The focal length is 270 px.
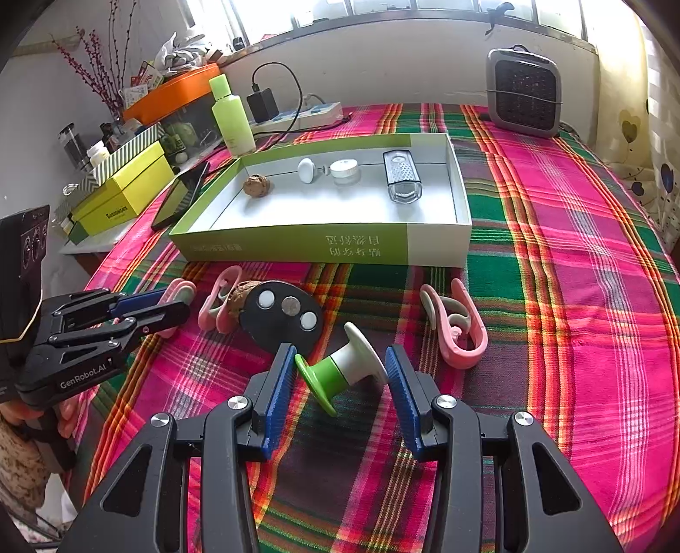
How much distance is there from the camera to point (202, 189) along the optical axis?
34.9cm

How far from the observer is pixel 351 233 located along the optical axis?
15.8cm

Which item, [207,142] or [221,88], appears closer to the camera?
[221,88]

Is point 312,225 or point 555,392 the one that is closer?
point 555,392

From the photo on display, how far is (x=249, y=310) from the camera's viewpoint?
13.9 cm

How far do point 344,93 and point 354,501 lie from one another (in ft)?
2.263

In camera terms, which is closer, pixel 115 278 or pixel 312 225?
pixel 312 225

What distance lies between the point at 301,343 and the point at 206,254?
13.2cm

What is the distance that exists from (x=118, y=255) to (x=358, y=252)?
1.235 feet

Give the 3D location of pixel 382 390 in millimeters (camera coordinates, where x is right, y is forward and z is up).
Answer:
(21, 122, -56)

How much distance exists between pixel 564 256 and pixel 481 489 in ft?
0.579

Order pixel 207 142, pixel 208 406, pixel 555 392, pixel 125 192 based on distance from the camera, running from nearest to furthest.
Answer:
pixel 555 392
pixel 208 406
pixel 125 192
pixel 207 142

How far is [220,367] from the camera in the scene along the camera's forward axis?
14.9cm

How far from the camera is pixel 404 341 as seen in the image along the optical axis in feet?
0.447

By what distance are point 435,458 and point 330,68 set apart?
688mm

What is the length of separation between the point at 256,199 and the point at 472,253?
0.223m

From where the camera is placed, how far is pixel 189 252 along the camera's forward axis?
8.51 inches

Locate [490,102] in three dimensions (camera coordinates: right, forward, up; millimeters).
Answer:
(222, 288, 261)

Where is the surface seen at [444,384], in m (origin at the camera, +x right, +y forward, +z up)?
(0.051, 0.116, -0.052)

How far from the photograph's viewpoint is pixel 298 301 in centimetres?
14.2

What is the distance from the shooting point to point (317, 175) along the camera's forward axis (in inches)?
10.88

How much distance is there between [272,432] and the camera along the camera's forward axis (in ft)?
0.231

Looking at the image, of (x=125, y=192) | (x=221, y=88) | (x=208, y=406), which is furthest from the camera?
(x=125, y=192)
